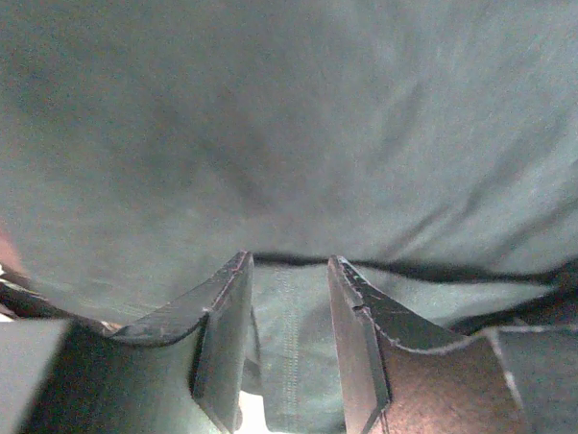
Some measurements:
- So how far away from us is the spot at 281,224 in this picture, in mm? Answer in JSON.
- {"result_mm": 177}
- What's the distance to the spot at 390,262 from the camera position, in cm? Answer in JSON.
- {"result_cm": 18.4}
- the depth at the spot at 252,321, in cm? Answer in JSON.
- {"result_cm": 22.7}
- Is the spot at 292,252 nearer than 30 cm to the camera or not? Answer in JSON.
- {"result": true}
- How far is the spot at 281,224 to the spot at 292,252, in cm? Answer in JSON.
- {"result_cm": 1.8}
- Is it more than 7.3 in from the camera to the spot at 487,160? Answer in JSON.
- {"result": false}
